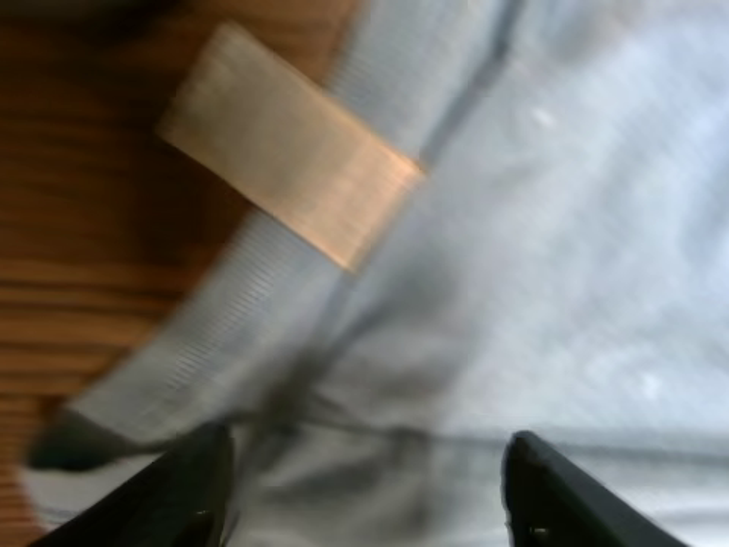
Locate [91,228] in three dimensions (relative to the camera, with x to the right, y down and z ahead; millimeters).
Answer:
(-57, -9, 104)

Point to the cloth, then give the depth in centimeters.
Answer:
(614, 228), 12.3 centimeters

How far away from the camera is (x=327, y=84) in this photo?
0.335ft

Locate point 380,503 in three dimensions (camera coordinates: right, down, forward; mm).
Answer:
(5, 65, 139)

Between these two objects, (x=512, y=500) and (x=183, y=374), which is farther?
(x=183, y=374)

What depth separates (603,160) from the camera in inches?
4.59

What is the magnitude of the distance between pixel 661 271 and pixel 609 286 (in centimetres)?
1.5

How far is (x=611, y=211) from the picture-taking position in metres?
0.121

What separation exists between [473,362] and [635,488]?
0.076 meters

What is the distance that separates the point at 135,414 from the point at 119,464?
0.015m

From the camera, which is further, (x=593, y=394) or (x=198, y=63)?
(x=593, y=394)

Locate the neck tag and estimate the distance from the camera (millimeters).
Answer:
(292, 145), 105 millimeters

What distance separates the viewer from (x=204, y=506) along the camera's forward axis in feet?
0.266

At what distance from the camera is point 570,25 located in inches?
4.16

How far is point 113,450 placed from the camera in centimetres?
12.1

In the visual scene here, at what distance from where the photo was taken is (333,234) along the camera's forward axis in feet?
0.368

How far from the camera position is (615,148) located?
0.381 ft

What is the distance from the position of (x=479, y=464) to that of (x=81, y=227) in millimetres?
118
